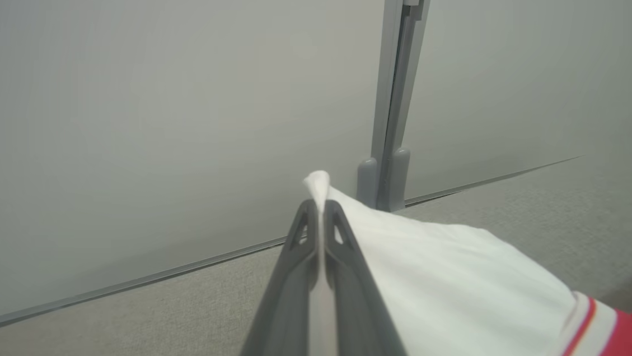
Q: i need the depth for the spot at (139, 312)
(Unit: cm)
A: 19.0 cm
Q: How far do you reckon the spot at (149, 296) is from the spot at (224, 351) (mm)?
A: 79 mm
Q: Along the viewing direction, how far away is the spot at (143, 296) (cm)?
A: 20.1 cm
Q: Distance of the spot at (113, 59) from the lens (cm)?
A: 27.1 cm
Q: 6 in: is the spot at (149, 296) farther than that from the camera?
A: yes
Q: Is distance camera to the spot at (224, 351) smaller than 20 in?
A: yes
